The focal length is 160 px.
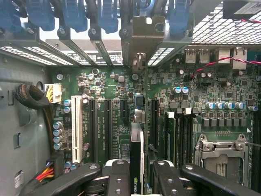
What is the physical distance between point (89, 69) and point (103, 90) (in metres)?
0.03

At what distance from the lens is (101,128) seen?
8.51 inches

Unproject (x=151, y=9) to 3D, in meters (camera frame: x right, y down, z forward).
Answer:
(0.013, -0.055, 0.096)

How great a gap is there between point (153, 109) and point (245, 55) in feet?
0.41

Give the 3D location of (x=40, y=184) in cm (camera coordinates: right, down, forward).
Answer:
(-9.6, 9.1, 16.9)

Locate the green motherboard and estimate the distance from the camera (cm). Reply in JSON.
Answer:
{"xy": [109, 89], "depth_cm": 21.5}

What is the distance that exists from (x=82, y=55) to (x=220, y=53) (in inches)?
6.18

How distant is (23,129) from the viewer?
6.52 inches

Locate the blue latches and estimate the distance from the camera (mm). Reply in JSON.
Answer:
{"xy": [102, 16], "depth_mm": 92}

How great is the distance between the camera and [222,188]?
0.08 m

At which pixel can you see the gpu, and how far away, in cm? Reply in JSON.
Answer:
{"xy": [137, 144], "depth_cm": 12.3}

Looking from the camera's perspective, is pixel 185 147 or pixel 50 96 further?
pixel 185 147

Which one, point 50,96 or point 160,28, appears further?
point 50,96

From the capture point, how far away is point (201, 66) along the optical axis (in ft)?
0.70

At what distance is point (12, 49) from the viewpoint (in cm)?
12.4

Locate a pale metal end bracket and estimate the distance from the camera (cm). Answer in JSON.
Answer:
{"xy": [142, 36], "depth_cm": 10.2}

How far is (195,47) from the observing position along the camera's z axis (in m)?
0.19

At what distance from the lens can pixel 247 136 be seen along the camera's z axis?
222mm

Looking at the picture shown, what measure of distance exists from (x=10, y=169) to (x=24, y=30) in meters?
0.13

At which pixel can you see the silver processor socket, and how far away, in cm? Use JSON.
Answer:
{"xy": [220, 150], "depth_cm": 21.6}

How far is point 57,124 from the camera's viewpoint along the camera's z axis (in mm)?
209

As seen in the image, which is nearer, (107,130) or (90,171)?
(90,171)
